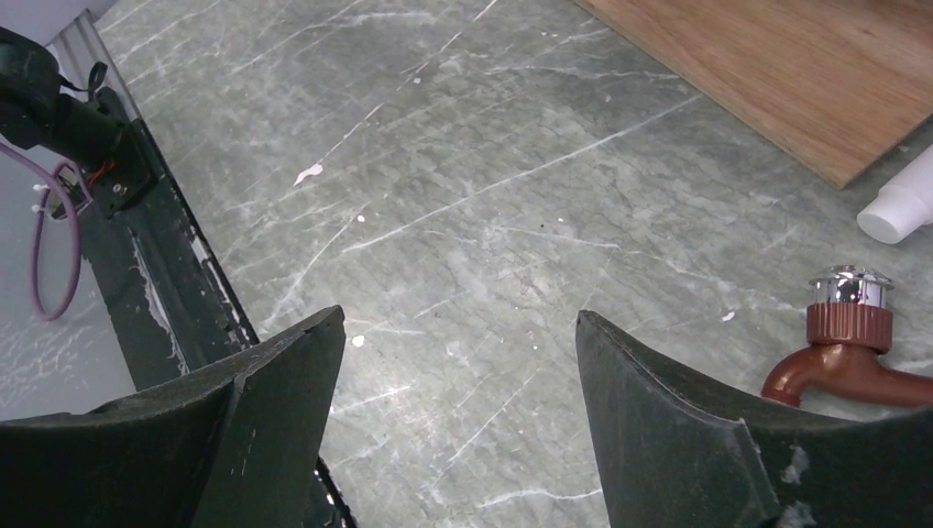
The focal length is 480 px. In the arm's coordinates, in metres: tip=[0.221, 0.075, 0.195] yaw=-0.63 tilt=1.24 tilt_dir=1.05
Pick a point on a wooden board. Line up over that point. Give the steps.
Wooden board: at (814, 66)
Spot straight below the gripper: (556, 383)
Offset right in the picture ≈ 0.190 m
Offset up in the picture ≈ 0.201 m
Picture right, in the arm's axes = (cos(yaw), sin(yaw)) = (cos(-0.63), sin(-0.63)) = (0.808, -0.589)
Picture up, in the arm's axes = (-sin(yaw), cos(yaw)) = (0.589, 0.808)
Move = offset right * picture right + offset up * picture up = 0.190 * (0.808, -0.589) + 0.201 * (0.589, 0.808) = (0.272, 0.050) m
New position = tip + move = (0.221, 0.075) + (0.272, 0.050) = (0.493, 0.125) m
Distance to move = sqrt(0.272^2 + 0.050^2) = 0.277 m
Lined up before moving (within 0.02 m)? 0.277 >= 0.02, so no
